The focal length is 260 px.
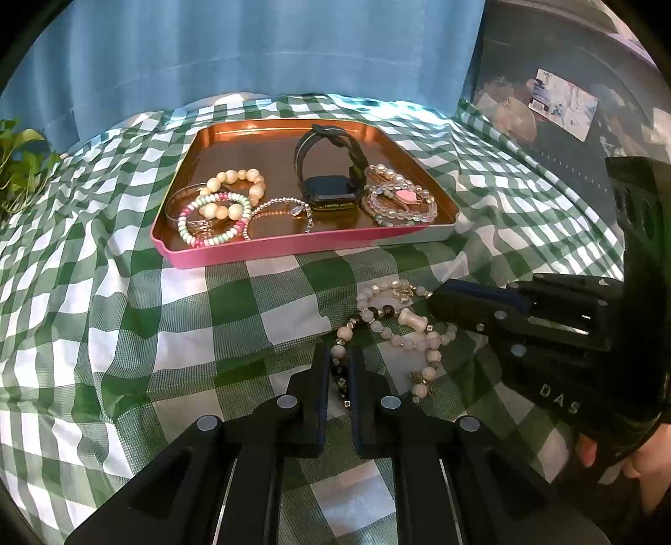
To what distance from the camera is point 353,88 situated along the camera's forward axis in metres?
0.41

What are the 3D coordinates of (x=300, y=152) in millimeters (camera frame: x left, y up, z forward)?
(27, 97, 172)

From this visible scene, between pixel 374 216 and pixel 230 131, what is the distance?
0.25 metres

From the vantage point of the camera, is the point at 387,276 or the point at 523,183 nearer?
the point at 387,276

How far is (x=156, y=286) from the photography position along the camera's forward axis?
0.14 m

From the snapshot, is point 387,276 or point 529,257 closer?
point 387,276

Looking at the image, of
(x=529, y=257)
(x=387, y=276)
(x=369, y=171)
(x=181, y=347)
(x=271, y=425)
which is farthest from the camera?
(x=369, y=171)

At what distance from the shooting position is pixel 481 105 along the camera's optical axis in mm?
477

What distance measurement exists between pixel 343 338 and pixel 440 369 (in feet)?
0.19

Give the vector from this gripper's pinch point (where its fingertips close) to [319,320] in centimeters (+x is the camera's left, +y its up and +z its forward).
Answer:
(0.9, 1.5, 1.1)

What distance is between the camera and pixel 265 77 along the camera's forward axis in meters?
0.36

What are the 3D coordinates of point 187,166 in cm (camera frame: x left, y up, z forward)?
(15.5, 12.2, 21.7)

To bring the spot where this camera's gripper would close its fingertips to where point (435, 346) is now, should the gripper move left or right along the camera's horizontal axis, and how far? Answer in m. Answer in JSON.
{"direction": "right", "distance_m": 0.057}

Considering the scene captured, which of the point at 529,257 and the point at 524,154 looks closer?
the point at 529,257

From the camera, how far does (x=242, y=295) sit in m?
0.14

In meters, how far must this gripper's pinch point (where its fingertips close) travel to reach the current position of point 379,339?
0.03

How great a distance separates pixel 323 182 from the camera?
20.3 cm

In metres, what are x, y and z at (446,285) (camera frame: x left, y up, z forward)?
(-0.067, -0.001, 0.148)

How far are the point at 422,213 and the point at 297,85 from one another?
0.38 m

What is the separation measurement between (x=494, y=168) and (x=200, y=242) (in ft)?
1.47

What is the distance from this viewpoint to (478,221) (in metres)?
0.21

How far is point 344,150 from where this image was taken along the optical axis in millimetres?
293

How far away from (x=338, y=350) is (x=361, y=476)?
0.215ft

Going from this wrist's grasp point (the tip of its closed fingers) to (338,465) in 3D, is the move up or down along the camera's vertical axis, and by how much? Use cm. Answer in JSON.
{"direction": "down", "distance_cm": 4.8}

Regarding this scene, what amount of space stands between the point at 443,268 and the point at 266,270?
12.4cm

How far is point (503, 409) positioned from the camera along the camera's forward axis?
0.387 ft

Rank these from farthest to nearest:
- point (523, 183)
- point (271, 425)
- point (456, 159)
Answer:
1. point (523, 183)
2. point (456, 159)
3. point (271, 425)
